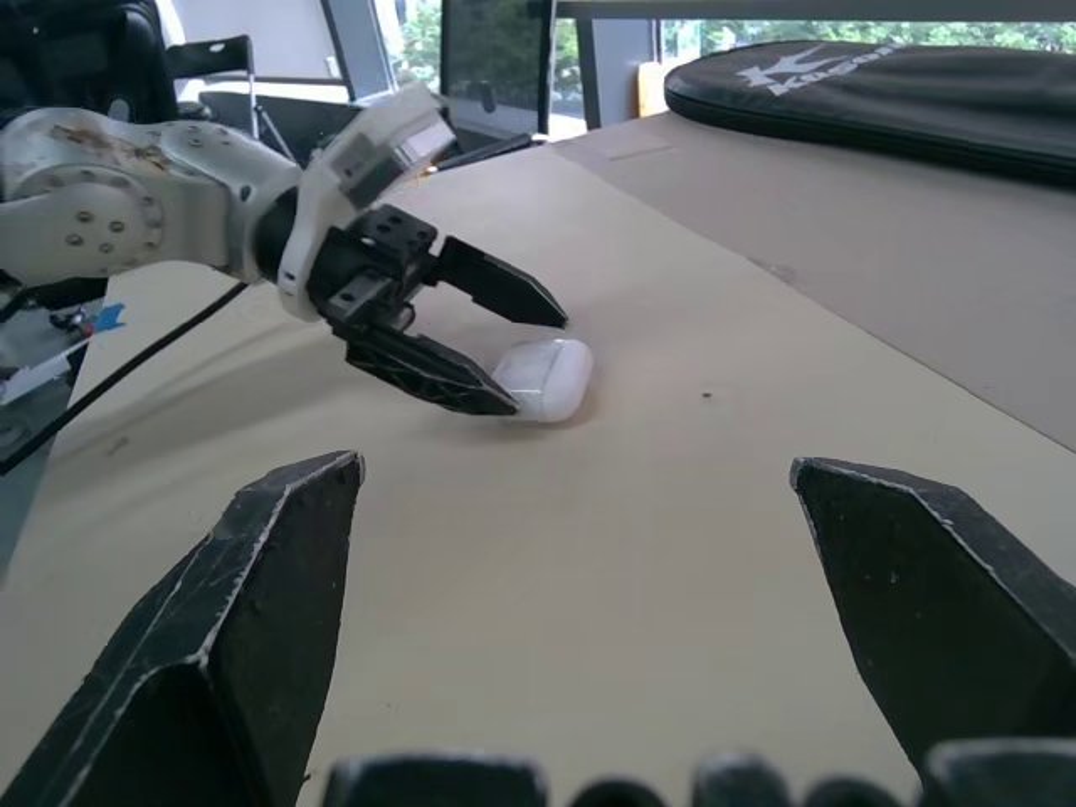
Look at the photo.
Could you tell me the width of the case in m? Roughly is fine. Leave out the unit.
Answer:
0.04
